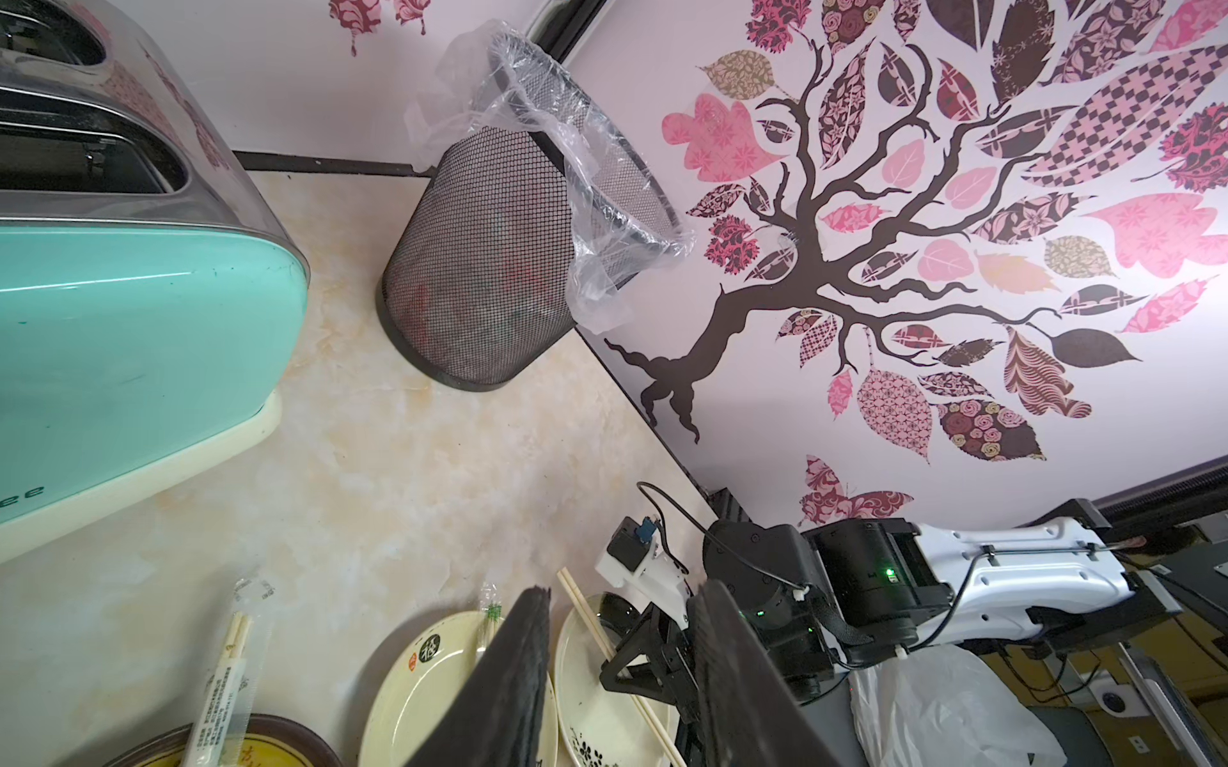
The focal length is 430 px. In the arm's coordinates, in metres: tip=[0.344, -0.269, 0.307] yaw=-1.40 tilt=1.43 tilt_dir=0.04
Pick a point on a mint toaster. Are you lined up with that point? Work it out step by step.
Mint toaster: pixel (132, 331)
Spot straight below the gripper: below the image
Offset right in the image ~ -0.143 m
Offset up in the image ~ 0.096 m
Image right, in the arm's axes = (cos(yaw), sin(yaw)) = (cos(-1.40), sin(-1.40)) = (0.170, -0.985)
Image up, in the arm's axes = (-sin(yaw), cos(yaw)) = (0.985, 0.170)
Move = offset right * image right + offset up * image up = -0.143 * (0.170, -0.985) + 0.096 * (0.985, 0.170) = (0.070, 0.157) m
Goal = tip + move = (0.344, -0.269) + (0.070, 0.157) = (0.414, -0.112) m
Length of the move = sqrt(0.070**2 + 0.157**2) = 0.172 m
Lined up (within 0.02 m)? 0.172 >= 0.02, so no
